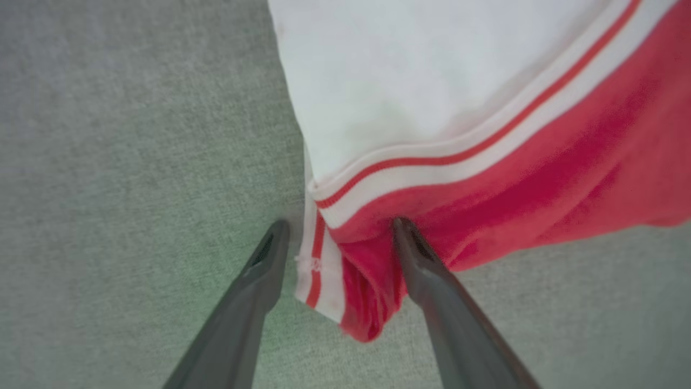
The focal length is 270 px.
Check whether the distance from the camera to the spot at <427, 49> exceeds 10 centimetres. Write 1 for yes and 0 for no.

0

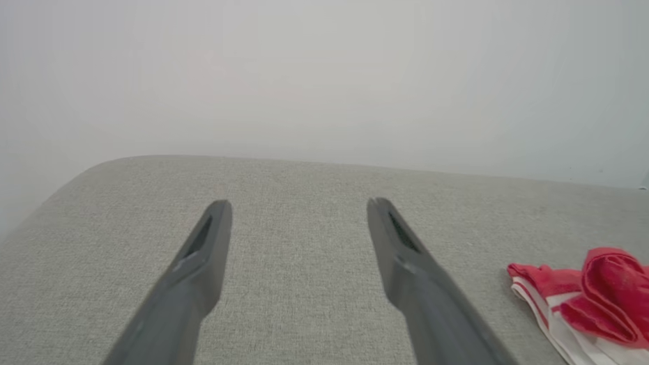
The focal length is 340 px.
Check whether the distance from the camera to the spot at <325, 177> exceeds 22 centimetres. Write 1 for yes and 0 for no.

1

